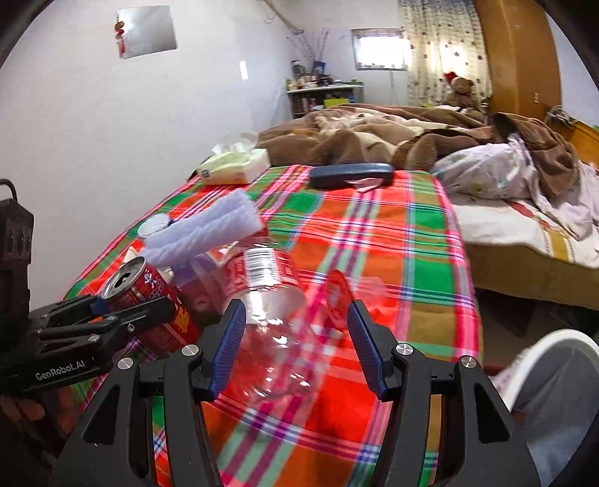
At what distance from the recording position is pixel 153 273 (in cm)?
14.1

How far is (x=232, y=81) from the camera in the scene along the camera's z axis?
4.486ft

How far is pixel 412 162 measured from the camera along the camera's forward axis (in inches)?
18.47

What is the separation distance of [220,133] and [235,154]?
1.226m

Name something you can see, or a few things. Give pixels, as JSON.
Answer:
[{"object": "white bin", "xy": [554, 393]}, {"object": "clear plastic bottle", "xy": [277, 318]}]

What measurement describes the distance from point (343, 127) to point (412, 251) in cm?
75.5

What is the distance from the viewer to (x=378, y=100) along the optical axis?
201.7cm

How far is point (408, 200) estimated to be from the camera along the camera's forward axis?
30.8cm

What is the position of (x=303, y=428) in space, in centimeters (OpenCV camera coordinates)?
(0.6, 11.8, 11.7)

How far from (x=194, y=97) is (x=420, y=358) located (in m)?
1.611

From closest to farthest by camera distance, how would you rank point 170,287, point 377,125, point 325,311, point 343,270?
point 170,287
point 325,311
point 343,270
point 377,125

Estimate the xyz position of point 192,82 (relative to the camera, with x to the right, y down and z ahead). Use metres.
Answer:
(-0.642, -1.047, 1.081)

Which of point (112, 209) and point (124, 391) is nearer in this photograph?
point (124, 391)

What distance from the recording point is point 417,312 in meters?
0.169

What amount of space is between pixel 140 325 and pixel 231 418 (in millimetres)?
90

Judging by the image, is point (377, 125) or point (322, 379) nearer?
point (322, 379)

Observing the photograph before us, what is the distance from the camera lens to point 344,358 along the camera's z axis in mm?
153

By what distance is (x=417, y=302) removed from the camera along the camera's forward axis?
176 millimetres
